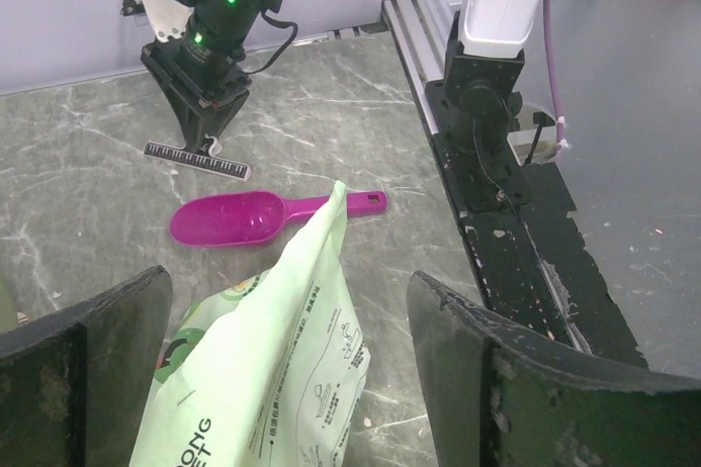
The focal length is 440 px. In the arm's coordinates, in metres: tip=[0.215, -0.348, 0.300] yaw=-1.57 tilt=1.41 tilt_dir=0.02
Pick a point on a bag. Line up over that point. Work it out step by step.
Bag: at (260, 378)
Going straight down, the gripper lands at: (329, 384)
Error right in the picture ≈ -0.031 m
Error up in the picture ≈ -0.012 m
Picture right, in the arm's axes = (cos(yaw), sin(yaw)) = (cos(-1.57), sin(-1.57)) = (0.001, -1.000)
Picture up, in the arm's axes = (-sin(yaw), cos(yaw)) = (1.000, 0.001)
Move = error right × picture right + error up × picture up = -0.031 × (0.001, -1.000) + (-0.012) × (1.000, 0.001) = (-0.012, 0.031) m
Target = tip + move = (0.215, -0.348) + (-0.012, 0.031) = (0.203, -0.317) m
Length of the move = √((-0.012)² + 0.031²) = 0.033 m
Lined up already (within 0.02 m)? 0.033 ≥ 0.02, so no
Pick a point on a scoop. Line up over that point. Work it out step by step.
Scoop: at (225, 219)
Going straight down, the gripper lands at: (329, 384)
Error right in the picture ≈ -0.113 m
Error up in the picture ≈ 0.180 m
Picture right, in the arm's axes = (cos(yaw), sin(yaw)) = (cos(-1.57), sin(-1.57)) = (0.001, -1.000)
Picture up, in the arm's axes = (-sin(yaw), cos(yaw)) = (1.000, 0.001)
Move = error right × picture right + error up × picture up = -0.113 × (0.001, -1.000) + 0.180 × (1.000, 0.001) = (0.180, 0.113) m
Target = tip + move = (0.215, -0.348) + (0.180, 0.113) = (0.395, -0.235) m
Length of the move = √(0.180² + 0.113²) = 0.213 m
Lined up already (within 0.02 m)? 0.213 ≥ 0.02, so no
